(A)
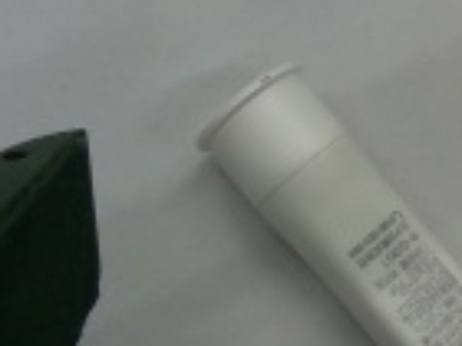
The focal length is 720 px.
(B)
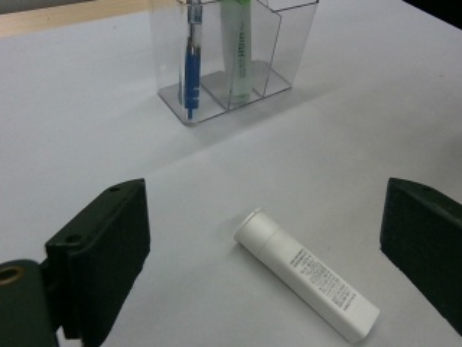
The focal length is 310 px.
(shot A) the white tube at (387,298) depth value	129 mm
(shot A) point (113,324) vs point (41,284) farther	Point (113,324)
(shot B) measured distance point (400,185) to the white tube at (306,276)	100 mm
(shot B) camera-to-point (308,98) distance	313 mm
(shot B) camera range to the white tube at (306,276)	172 mm
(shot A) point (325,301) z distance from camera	150 mm
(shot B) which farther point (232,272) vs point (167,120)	Point (167,120)
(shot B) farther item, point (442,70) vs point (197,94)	Point (442,70)
